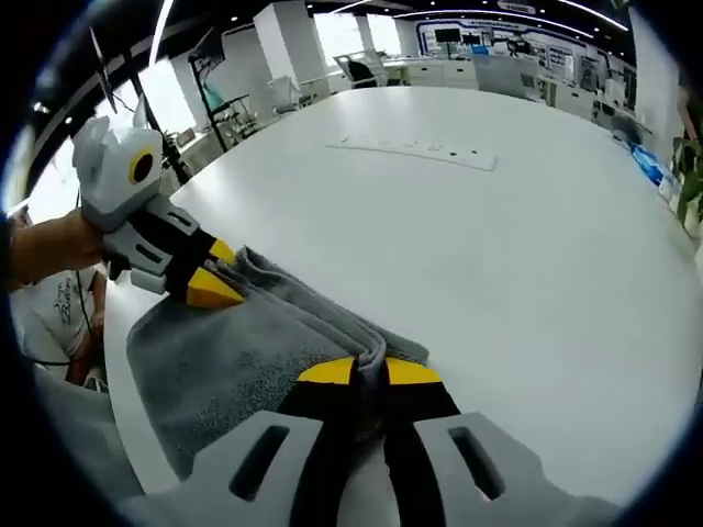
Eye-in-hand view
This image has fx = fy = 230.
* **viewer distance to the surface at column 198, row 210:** 36.4 centimeters
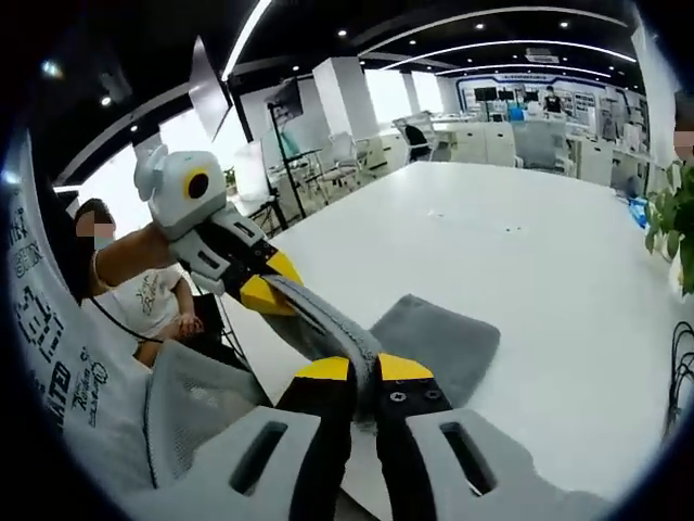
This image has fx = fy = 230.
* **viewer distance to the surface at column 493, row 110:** 408.7 centimeters
